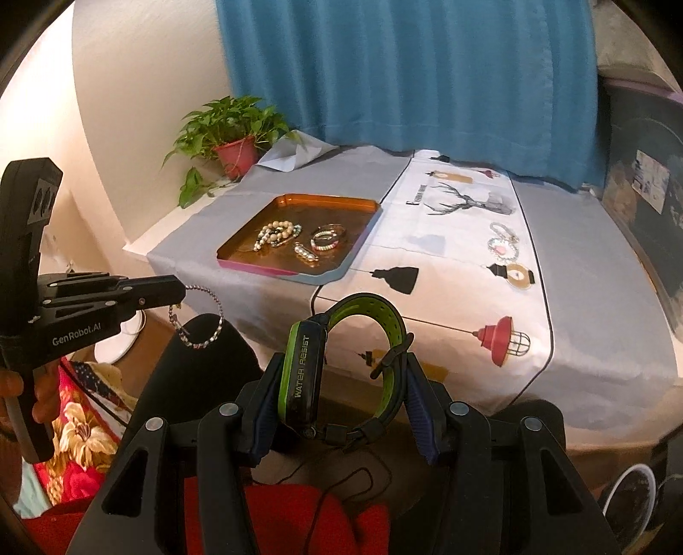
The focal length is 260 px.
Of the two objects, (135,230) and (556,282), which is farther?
(135,230)

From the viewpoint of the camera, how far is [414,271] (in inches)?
14.30

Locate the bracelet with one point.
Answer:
[200,318]

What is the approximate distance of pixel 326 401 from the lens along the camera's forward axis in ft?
2.341

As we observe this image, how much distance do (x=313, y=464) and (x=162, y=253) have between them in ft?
2.249

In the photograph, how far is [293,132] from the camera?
70.6 centimetres

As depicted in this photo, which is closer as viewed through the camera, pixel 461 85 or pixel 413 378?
pixel 413 378

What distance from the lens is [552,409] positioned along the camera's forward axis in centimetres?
21.1

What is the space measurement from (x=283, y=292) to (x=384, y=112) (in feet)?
2.228

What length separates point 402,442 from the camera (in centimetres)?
65.0

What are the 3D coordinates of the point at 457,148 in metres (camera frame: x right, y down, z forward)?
(0.333, -0.406, 0.633)

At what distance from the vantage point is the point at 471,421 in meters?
0.065

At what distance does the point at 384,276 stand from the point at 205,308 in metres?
0.387

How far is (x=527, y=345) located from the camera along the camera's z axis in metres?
0.250

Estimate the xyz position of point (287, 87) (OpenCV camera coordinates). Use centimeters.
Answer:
(-19.4, -70.8, 71.1)

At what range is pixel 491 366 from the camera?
10.87 inches

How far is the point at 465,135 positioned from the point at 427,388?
758 millimetres

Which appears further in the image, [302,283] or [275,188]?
[275,188]
